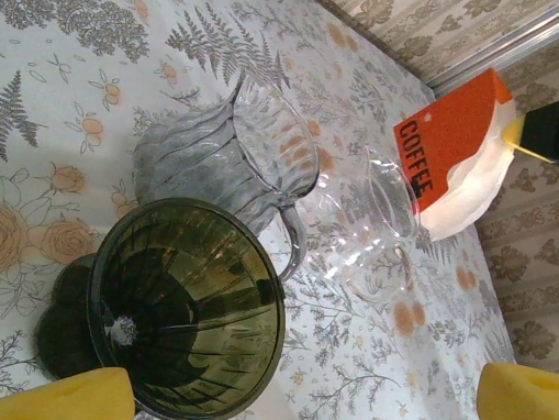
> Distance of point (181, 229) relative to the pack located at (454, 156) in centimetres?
34.4
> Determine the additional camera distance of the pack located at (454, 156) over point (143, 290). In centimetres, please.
21.6
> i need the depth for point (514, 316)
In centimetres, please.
75.9
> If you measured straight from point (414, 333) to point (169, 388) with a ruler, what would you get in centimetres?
36.1
